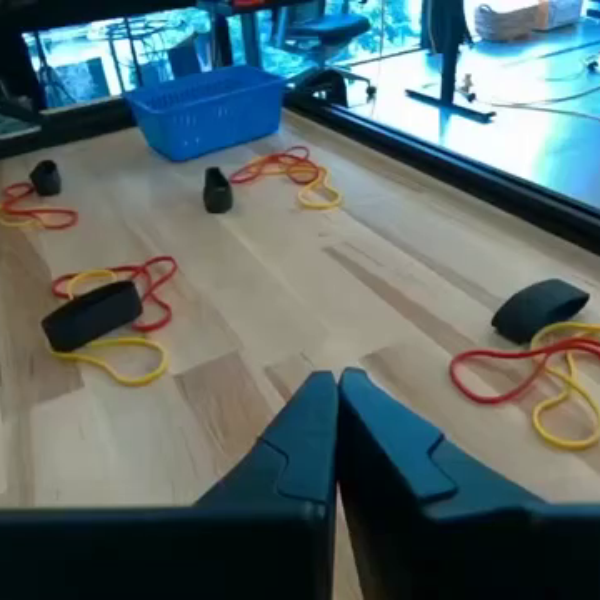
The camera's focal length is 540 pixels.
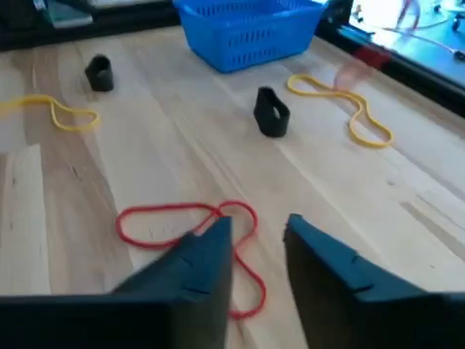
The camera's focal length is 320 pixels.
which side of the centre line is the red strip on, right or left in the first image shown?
right
